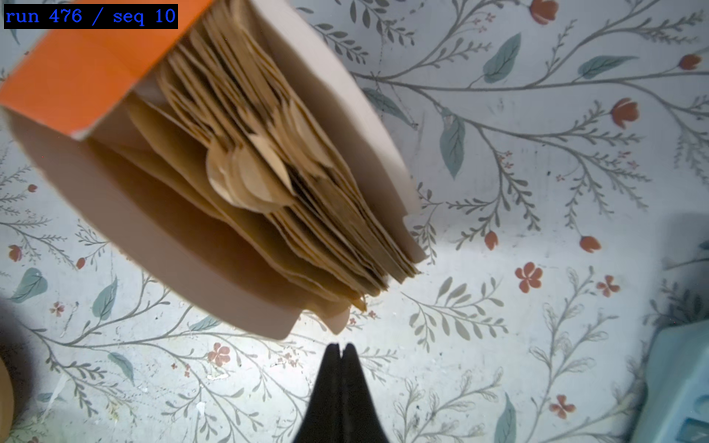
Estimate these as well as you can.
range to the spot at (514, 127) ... 6 inches.
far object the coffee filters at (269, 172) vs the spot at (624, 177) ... The spot at (624, 177).
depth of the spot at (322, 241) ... 3 inches.
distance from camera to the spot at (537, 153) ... 6 inches.
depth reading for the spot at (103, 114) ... 2 inches.
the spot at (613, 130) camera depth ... 6 inches.
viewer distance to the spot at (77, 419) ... 7 inches.
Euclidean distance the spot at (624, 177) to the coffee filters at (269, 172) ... 8 inches.
